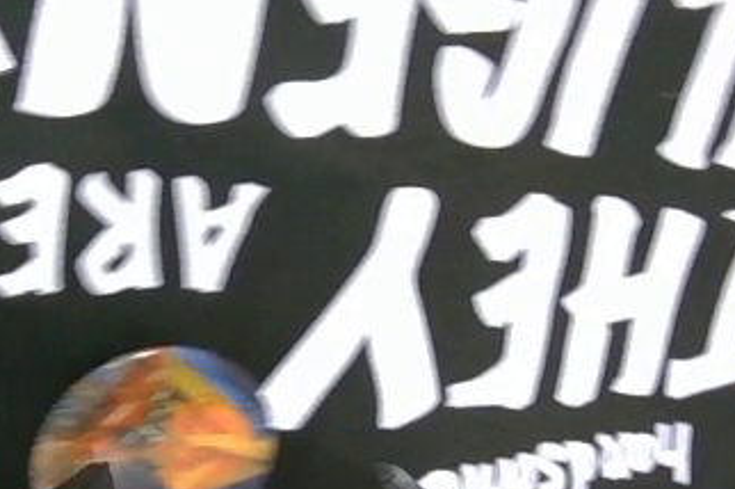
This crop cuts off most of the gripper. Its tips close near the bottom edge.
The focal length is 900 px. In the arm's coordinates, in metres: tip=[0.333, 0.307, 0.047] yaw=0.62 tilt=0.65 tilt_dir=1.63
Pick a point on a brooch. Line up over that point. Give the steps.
Brooch: at (156, 453)
Going straight down, the gripper lands at: (208, 446)
Offset right in the picture ≈ -0.010 m
Offset up in the picture ≈ 0.000 m
Picture right, in the arm's axes = (cos(yaw), sin(yaw)) = (cos(0.62), sin(0.62)) = (0.814, 0.581)
Picture up, in the arm's axes = (-sin(yaw), cos(yaw)) = (-0.581, 0.814)
Move = offset right × picture right + offset up × picture up = -0.010 × (0.814, 0.581) + 0.000 × (-0.581, 0.814) = (-0.008, -0.006) m
Goal = tip + move = (0.333, 0.307) + (-0.008, -0.006) = (0.325, 0.301) m
Length of the move = √((-0.008)² + (-0.006)²) = 0.010 m
Lined up before the move (within 0.02 m)? 0.010 < 0.02, so yes
